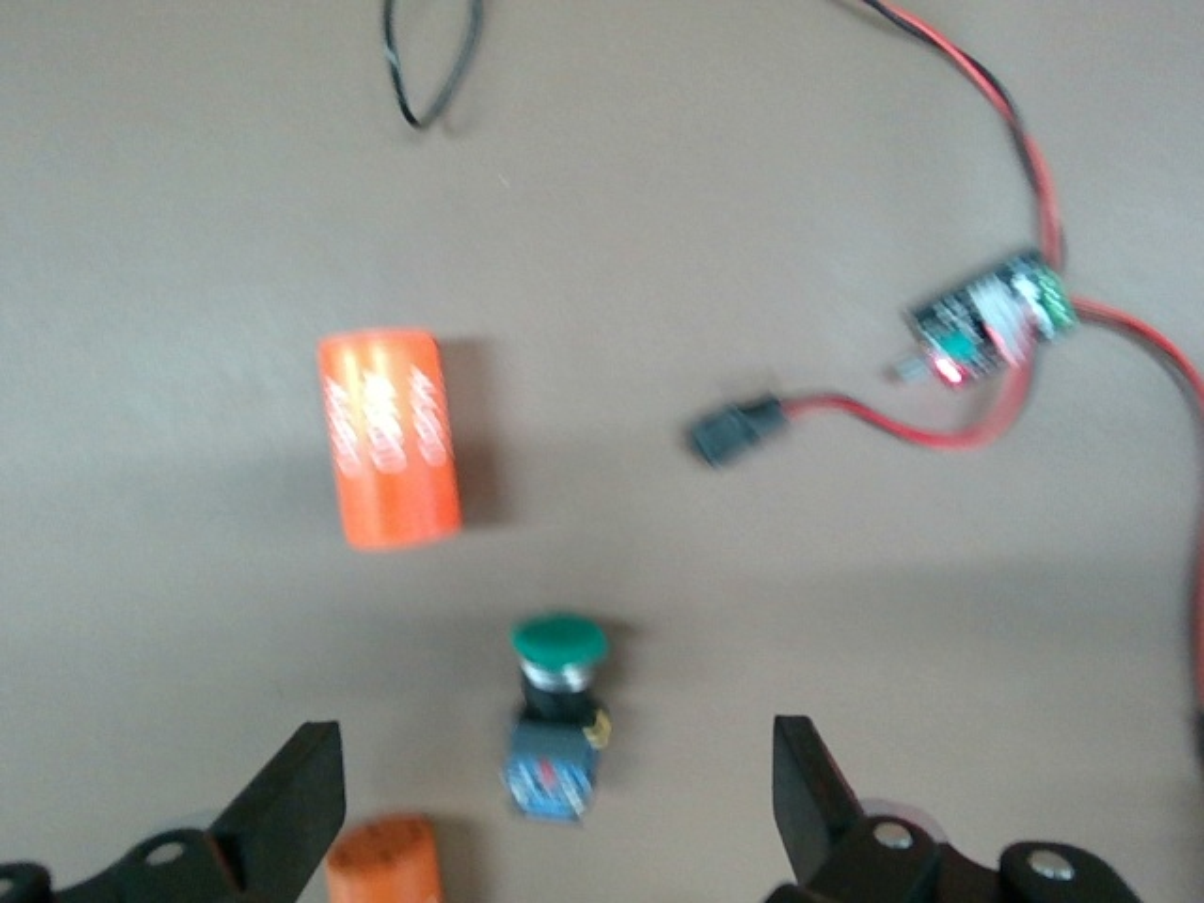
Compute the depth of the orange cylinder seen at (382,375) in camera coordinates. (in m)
0.275 metres.

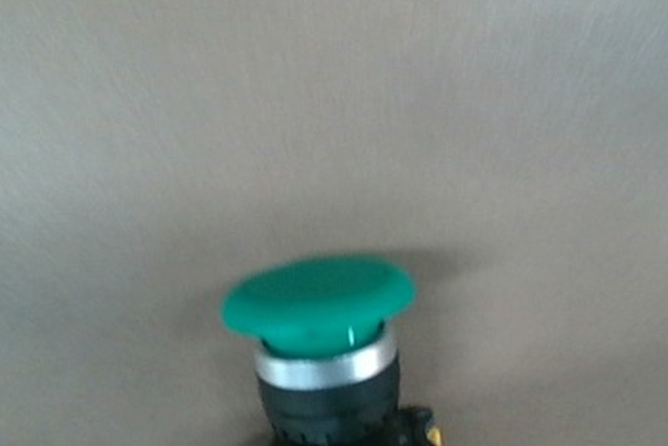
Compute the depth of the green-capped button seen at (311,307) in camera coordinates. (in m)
0.142 metres.

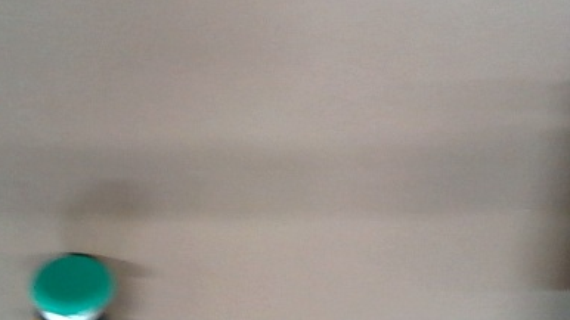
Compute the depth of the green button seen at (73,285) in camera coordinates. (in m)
0.277 metres.

